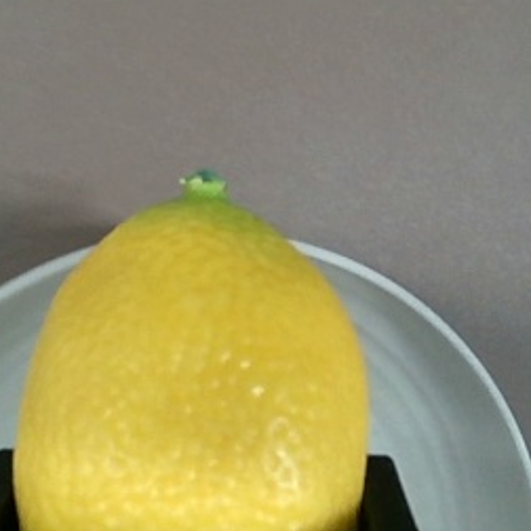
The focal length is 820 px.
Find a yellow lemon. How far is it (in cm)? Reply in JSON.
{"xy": [194, 441], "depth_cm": 11.1}
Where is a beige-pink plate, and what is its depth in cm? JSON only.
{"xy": [449, 433], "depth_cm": 22.7}
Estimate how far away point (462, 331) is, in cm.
24.8
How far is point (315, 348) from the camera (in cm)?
12.4
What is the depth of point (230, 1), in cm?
23.4
